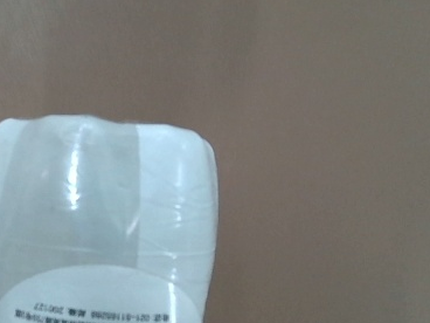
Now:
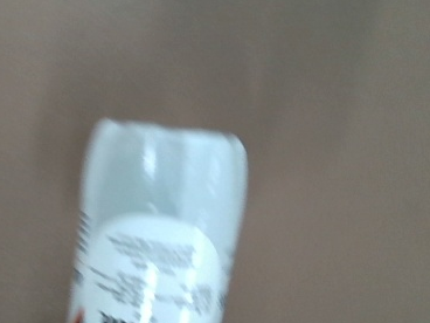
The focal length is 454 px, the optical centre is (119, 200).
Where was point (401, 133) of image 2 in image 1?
[300, 267]
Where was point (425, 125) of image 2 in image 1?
[318, 256]
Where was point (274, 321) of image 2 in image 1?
out of view
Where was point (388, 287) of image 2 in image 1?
out of view
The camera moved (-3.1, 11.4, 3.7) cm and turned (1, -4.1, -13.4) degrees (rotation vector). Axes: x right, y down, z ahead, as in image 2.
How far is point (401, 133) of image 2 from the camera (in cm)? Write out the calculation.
Match in image 1: (300, 267)
Lens distortion: small
With the camera's turn undone = (300, 267) rotated by (-1, 4.1, 13.4) degrees = (317, 323)
Shift in y = 323 - 133 = 190 px
Pixels from centre = 323 - 200 = 123 px
Depth = (focal length · move down - pixels from centre · move ahead) / shift = (454 · 11.4 - 123 · 3.7) / 190 = (5175.6 - 455.1) / 190 = 4720.5 / 190 = 24.8 cm
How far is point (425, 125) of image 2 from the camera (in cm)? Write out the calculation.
Match in image 1: (318, 256)
Lens distortion: too large to triangulate
Estimated depth ≈ 24.8 cm
